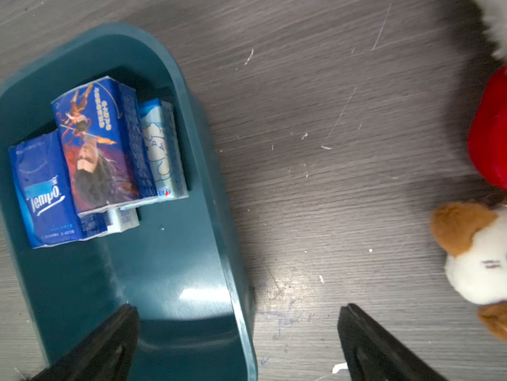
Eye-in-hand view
Which side edge, right or left, would the brown-white cat plush leave the frame through if it took the shortest horizontal path out?
Right.

Switching this landscape shot to portrait by rotating it 90 degrees to the right, is the blue packet @ x=54, y=224 below or above the brown-white cat plush?
Above.

After the wrist spins the camera 360 degrees about its viewing axis, where does the blue packet @ x=54, y=224 appear, right or left?
Left.

Which is nearer to bumping into the bottom border of the picture: the brown-white cat plush or the blue packet @ x=54, y=224?
The brown-white cat plush.

